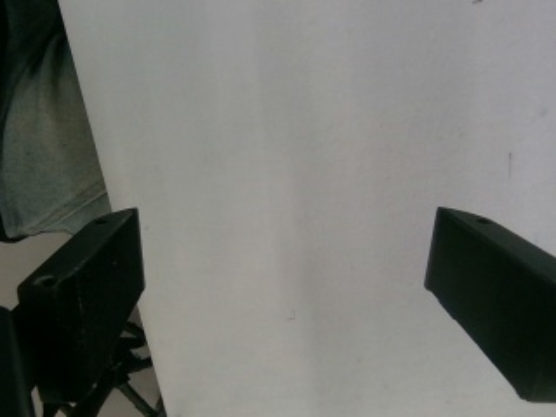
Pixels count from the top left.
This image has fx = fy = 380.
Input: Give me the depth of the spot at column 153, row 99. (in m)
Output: Roughly 0.213 m from the viewpoint.
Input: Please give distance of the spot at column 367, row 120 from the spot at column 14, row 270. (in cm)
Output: About 105.0 cm.
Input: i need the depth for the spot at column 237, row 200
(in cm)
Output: About 22.6 cm from the camera.
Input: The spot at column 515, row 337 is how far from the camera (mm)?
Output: I'd say 76 mm.
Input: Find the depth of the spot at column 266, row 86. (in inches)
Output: Close to 8.4 in.
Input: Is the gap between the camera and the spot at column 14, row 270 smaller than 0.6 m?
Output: No.
